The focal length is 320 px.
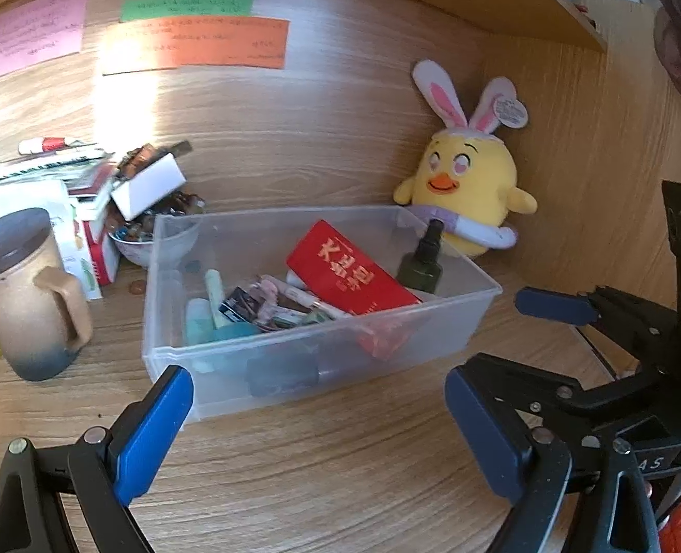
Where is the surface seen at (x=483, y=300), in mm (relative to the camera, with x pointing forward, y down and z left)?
(237, 18, -115)

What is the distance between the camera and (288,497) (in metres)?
0.151

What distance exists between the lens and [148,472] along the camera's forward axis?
0.063m

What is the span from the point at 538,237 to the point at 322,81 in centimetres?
35.5

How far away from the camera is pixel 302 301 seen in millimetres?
267

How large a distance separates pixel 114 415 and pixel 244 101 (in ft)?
1.110

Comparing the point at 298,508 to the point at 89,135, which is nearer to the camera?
the point at 298,508

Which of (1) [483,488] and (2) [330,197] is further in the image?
(2) [330,197]

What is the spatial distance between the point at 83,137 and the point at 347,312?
1.126ft

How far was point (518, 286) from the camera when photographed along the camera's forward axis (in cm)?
40.0

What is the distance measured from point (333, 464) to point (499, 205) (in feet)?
1.111

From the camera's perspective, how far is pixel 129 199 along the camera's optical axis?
0.247m

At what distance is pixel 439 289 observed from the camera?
300 millimetres

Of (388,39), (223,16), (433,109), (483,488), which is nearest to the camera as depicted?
(483,488)

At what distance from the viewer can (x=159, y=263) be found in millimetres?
202

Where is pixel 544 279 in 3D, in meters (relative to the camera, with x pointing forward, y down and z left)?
(0.384, 0.003, -0.290)

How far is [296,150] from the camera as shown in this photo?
0.378 metres
